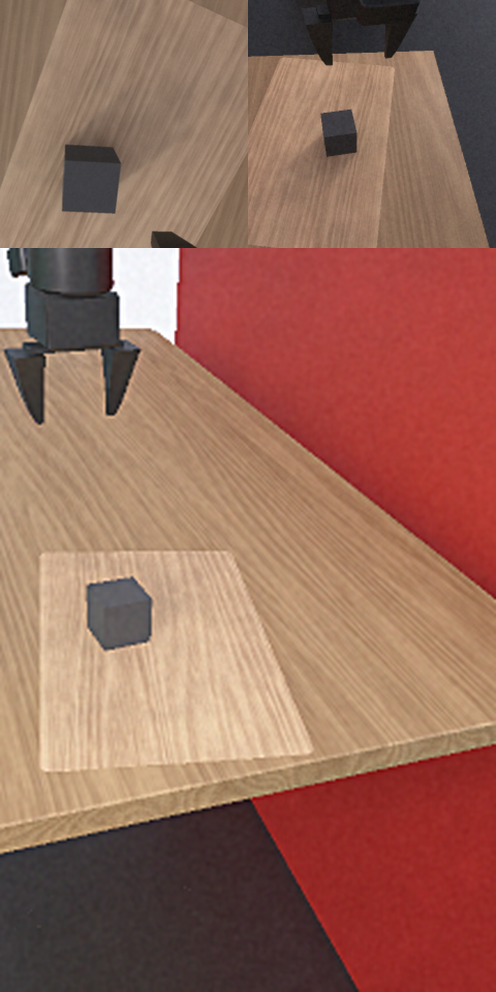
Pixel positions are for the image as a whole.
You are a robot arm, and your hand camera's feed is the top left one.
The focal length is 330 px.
How far should you strafe to line up with the cube at column 90, row 179?
=> 15 millimetres right, more or less.
The cube at column 90, row 179 — how far ahead of the fingertips along the approach axis?
=> Estimated 160 millimetres.
